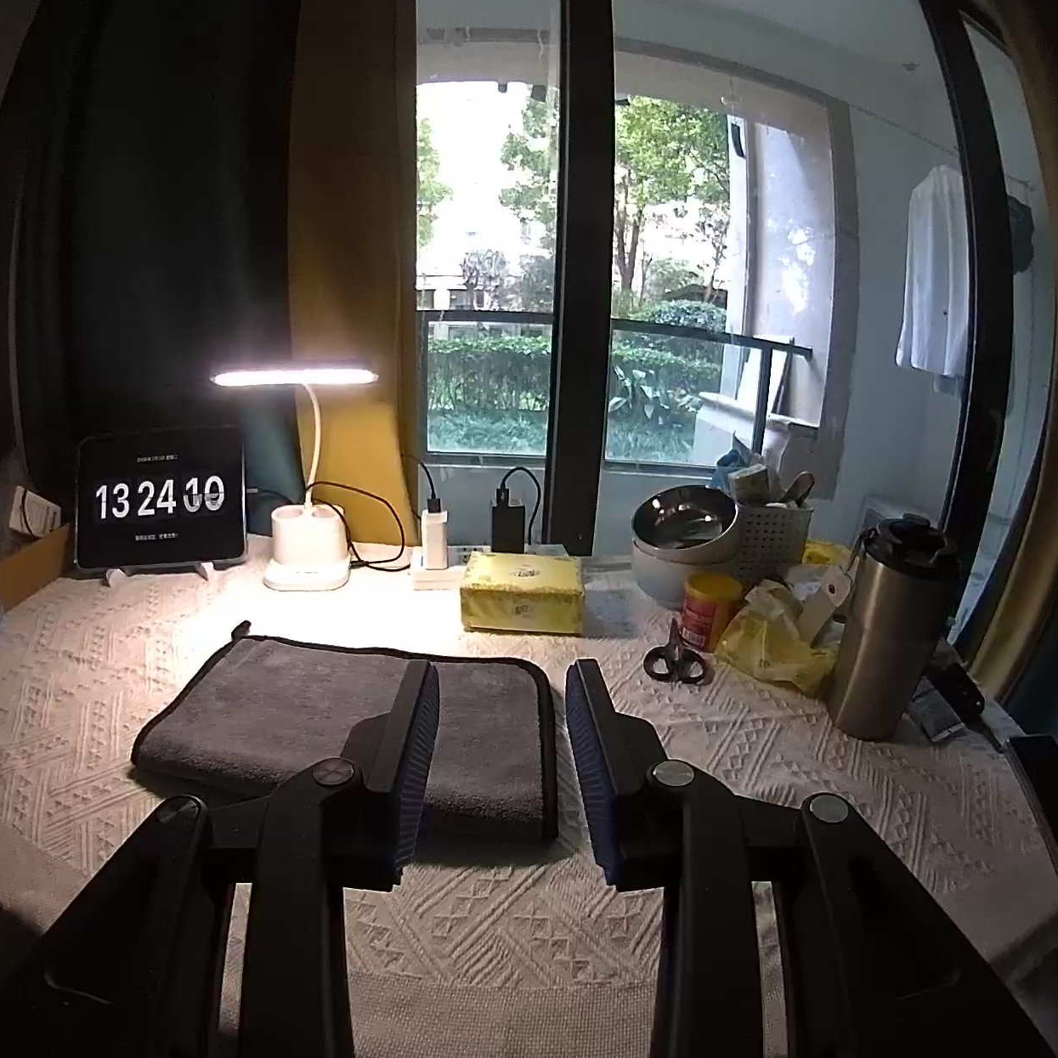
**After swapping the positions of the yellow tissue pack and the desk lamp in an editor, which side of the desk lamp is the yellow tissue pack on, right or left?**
left

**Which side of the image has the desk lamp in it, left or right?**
left

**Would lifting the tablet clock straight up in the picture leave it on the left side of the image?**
yes

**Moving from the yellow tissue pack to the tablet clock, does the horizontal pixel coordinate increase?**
no

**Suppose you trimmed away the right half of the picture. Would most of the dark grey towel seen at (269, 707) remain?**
yes

